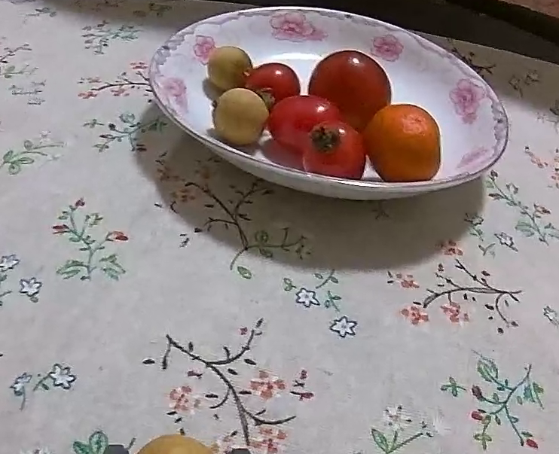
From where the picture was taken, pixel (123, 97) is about 31.3 cm away.
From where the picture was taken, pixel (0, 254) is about 21.6 cm away.
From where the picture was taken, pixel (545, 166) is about 31.0 cm away.
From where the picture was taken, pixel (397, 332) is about 21.0 cm away.
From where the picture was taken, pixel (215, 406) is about 17.9 cm away.
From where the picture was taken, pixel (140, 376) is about 18.3 cm away.
